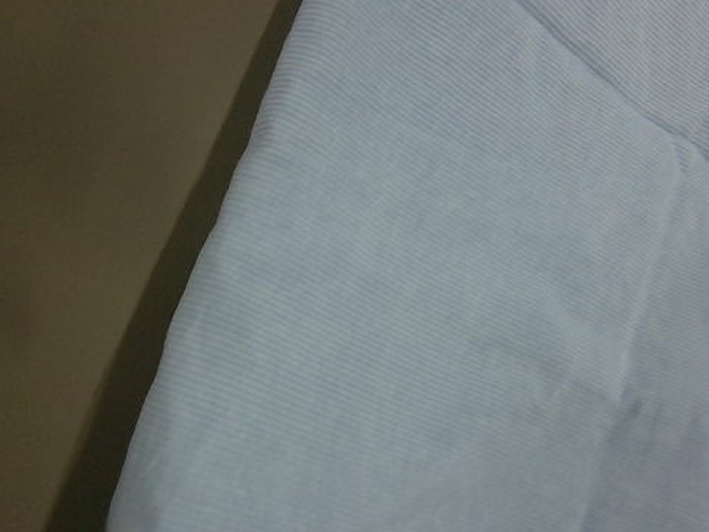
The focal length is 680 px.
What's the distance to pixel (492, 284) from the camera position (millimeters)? ~293 mm
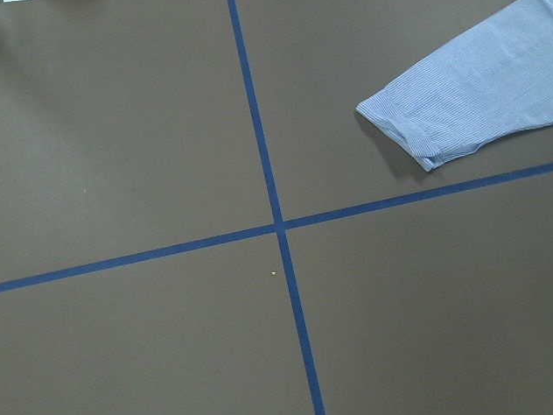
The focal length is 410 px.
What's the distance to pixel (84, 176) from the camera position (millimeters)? ~488 mm
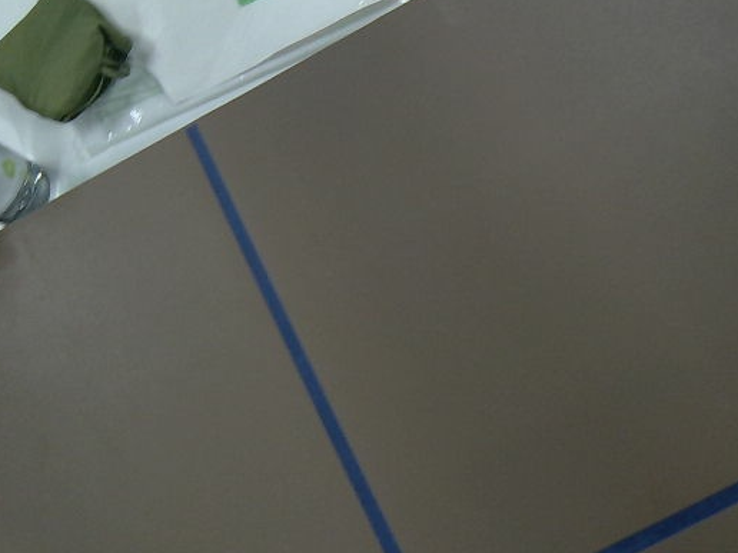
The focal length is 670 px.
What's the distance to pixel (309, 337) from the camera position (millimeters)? ~451 mm
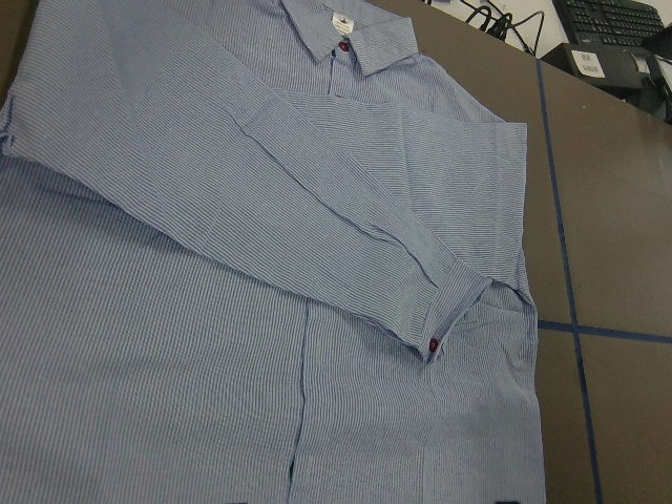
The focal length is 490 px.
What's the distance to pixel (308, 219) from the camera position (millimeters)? ~444 mm
